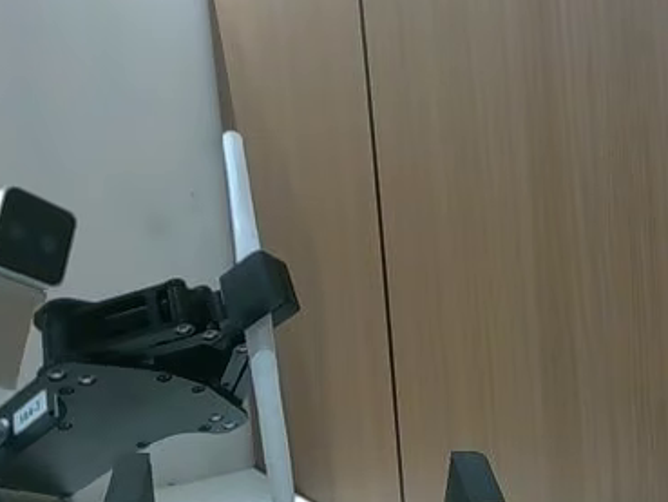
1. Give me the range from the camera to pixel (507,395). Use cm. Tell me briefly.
Seen from the camera, pixel (507,395) lies at a depth of 52.8 centimeters.
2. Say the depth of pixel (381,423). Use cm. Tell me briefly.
The distance from the camera to pixel (381,423) is 68.9 centimeters.
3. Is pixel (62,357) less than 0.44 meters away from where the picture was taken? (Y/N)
Y
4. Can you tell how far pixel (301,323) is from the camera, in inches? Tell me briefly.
From where the picture was taken, pixel (301,323) is about 32.4 inches away.
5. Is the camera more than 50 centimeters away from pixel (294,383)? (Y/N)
Y
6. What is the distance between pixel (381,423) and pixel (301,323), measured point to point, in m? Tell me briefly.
The Euclidean distance from pixel (381,423) to pixel (301,323) measures 0.178 meters.
